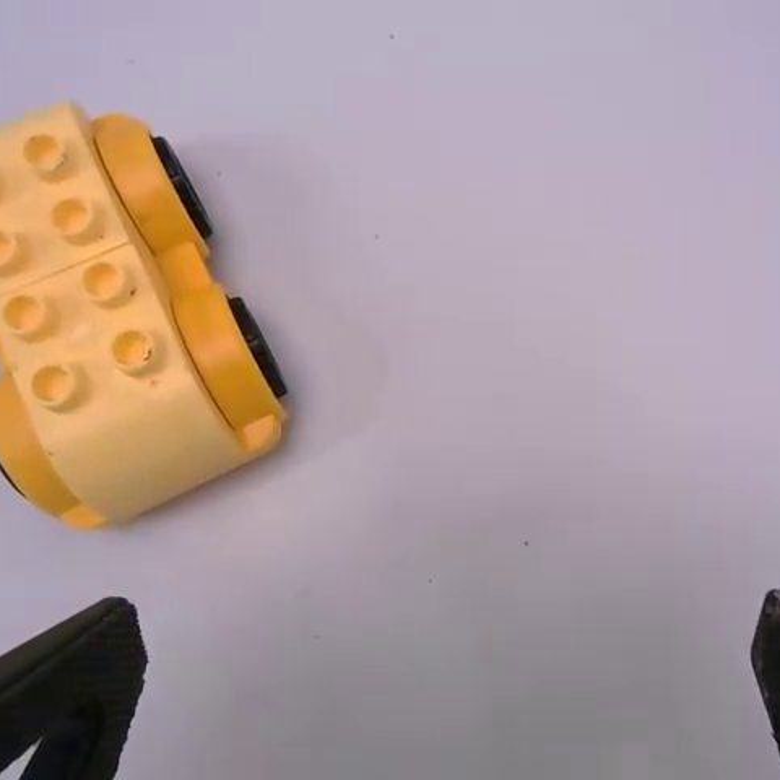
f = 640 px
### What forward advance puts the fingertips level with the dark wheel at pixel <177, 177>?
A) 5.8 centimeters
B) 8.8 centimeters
B

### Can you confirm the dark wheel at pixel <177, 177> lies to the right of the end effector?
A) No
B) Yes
A

